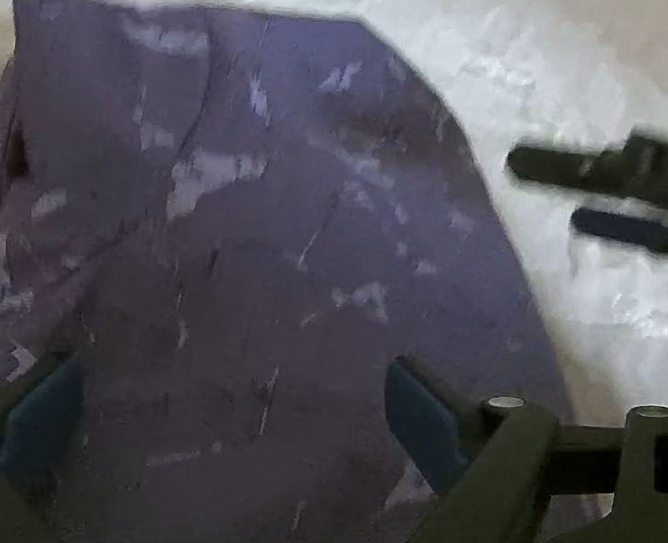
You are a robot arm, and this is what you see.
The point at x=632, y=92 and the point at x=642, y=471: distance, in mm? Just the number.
802
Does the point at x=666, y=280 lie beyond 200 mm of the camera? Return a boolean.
true
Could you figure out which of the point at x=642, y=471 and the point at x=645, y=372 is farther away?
point at x=645, y=372
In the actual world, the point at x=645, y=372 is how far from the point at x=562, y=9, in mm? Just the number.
790
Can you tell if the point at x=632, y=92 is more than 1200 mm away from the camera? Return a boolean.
false
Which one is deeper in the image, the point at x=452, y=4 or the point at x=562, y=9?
point at x=562, y=9
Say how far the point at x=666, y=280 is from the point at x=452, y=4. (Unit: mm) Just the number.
427
